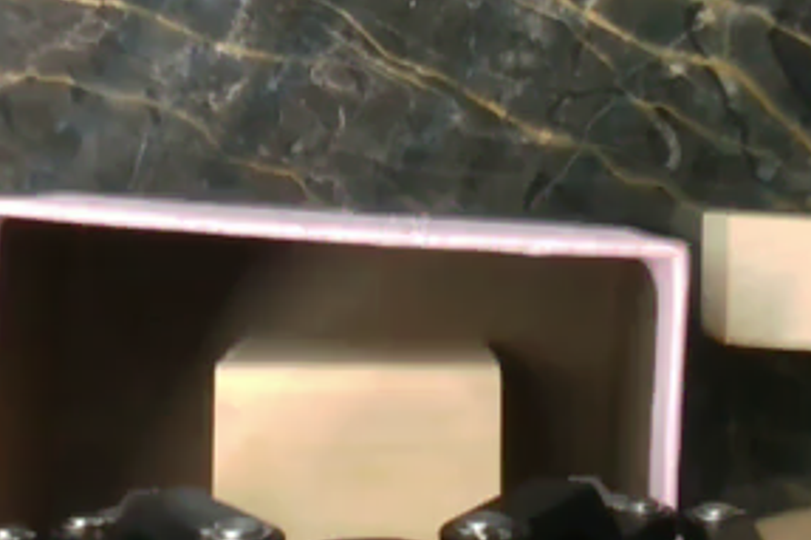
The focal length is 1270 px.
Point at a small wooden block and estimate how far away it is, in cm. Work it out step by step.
Location: (354, 425)
Edge pixels: (216, 442), (501, 442)
Apparent size = 501 - 216 = 285 px
True size ≈ 5.9 cm
Distance from the camera = focal length * true size / apparent size = 1270 * 5.9 / 285 = 26.3 cm
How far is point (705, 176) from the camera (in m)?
0.325
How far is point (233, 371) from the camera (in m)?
0.265
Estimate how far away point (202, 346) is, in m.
0.324
